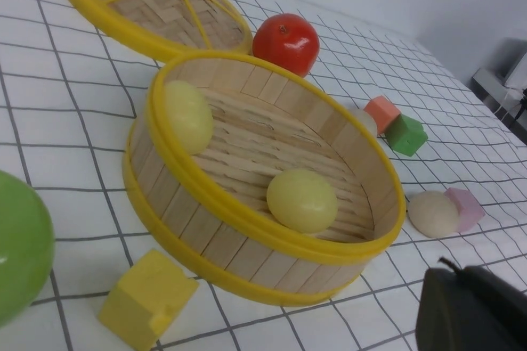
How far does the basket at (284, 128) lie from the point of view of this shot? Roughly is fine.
around 45cm
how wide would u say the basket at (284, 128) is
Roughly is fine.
around 18cm
